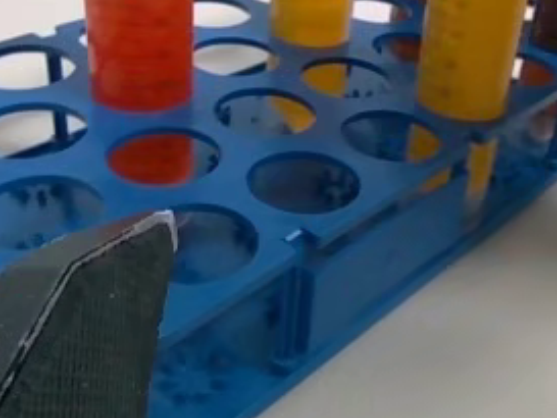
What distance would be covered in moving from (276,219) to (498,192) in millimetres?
112

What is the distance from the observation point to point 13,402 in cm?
6.6

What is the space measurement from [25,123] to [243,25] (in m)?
0.079

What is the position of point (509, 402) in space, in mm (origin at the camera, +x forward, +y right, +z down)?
(201, 58, 49)

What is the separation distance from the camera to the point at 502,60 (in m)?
0.232

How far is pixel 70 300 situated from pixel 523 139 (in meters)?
0.231

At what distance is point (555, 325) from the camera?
8.89 inches

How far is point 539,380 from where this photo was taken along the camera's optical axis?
8.17 inches

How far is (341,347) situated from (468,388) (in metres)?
0.034

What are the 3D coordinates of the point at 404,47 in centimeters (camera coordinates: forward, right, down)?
(28.7, 4.5, -5.8)

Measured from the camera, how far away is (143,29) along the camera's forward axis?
217 mm

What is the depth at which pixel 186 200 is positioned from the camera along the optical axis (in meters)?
0.194

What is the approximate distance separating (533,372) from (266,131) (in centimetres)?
10.0

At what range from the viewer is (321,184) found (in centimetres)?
21.6

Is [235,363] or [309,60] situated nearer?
[235,363]

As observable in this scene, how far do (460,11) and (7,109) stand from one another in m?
0.127

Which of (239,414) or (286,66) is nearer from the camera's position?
(239,414)

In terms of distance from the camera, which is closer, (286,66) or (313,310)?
(313,310)

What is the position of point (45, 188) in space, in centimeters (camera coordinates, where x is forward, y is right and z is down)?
(20.9, -5.7, -0.5)

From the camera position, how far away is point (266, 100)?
247 mm

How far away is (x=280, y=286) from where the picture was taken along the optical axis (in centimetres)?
19.1
